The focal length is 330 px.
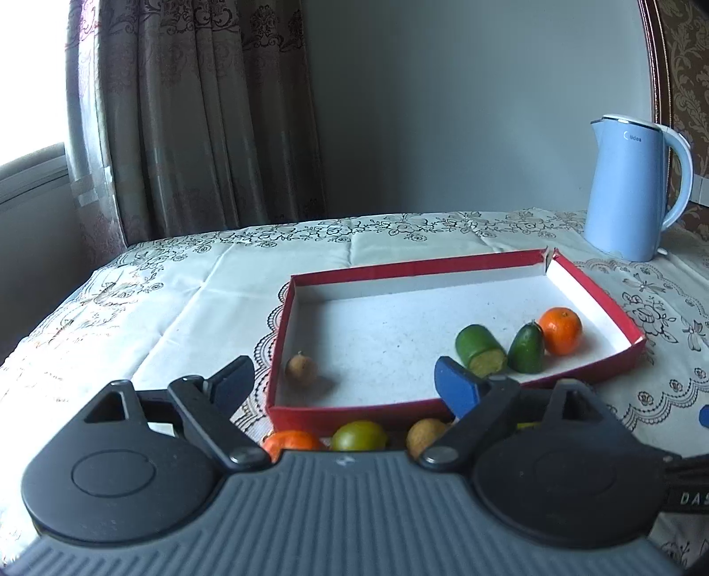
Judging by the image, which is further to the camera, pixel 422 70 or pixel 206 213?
pixel 422 70

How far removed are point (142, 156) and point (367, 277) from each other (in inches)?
24.72

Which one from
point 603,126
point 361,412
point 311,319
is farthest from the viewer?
point 603,126

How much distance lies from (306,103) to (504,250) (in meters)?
1.024

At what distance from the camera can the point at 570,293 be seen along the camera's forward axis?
312 millimetres

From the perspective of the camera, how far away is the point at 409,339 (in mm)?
291

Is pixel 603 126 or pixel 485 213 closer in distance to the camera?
pixel 603 126

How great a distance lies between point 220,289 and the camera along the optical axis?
40.6 cm

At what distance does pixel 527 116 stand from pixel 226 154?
36.44 inches

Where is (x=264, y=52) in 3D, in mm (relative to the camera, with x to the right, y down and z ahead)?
(-279, -795, 931)

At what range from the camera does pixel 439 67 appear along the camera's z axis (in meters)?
0.911

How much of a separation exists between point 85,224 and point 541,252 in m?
0.914

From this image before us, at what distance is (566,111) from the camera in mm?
759

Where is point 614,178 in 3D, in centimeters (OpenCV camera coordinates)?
(42.9, -16.2, 37.5)

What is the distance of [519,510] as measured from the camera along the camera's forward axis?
40mm

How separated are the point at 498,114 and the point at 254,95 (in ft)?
2.701

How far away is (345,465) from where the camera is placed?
0.190 ft

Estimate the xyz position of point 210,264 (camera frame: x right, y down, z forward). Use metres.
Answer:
(-0.204, -0.024, 0.473)

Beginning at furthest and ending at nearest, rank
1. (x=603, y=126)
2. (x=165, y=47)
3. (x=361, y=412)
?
(x=165, y=47)
(x=603, y=126)
(x=361, y=412)

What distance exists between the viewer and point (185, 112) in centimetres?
69.1

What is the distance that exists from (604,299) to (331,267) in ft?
1.093

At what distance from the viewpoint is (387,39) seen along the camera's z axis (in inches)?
37.01

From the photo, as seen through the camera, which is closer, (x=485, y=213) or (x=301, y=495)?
(x=301, y=495)
